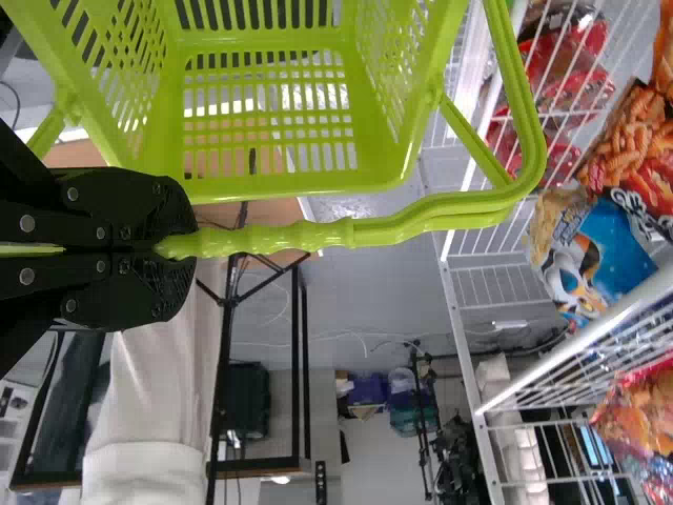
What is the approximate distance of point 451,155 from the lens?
91.4 centimetres

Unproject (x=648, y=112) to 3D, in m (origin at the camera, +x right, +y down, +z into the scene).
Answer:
(0.332, -0.145, 0.435)

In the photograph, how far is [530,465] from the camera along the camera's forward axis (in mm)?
2557

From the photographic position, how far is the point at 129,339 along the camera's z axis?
1148 millimetres

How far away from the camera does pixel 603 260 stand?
527 mm

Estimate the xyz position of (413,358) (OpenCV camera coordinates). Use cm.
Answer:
(62.1, 87.4, 328.4)

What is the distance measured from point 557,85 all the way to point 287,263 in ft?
4.376

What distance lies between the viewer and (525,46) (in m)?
0.563

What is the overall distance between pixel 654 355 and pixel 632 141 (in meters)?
0.230

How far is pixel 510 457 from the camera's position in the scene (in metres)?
2.635

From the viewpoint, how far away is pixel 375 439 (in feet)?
13.462

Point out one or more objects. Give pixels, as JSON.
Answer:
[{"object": "lime basket", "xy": [285, 192]}]

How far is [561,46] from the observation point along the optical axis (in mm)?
524

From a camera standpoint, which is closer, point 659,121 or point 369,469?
point 659,121

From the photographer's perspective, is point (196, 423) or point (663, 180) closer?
point (663, 180)

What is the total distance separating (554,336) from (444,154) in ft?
9.505

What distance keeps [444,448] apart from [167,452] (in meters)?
2.357

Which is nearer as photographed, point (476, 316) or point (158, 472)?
point (158, 472)
